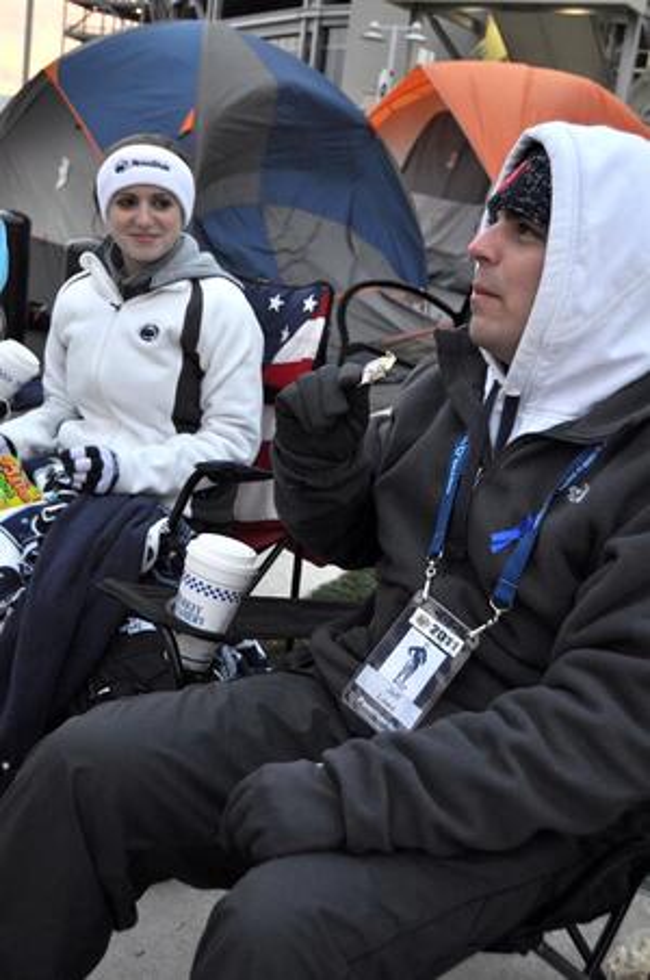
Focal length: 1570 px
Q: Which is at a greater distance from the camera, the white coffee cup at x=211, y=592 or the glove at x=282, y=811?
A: white coffee cup
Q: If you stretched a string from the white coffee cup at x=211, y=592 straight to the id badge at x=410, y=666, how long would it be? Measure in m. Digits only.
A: 0.33
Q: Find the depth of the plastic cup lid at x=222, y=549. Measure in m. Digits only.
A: 2.13
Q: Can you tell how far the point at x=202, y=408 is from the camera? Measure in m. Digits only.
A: 2.71
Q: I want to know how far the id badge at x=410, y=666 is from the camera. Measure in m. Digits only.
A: 1.94
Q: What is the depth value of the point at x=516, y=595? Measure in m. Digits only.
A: 1.88
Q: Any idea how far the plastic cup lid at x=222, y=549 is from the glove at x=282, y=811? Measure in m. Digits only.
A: 0.50
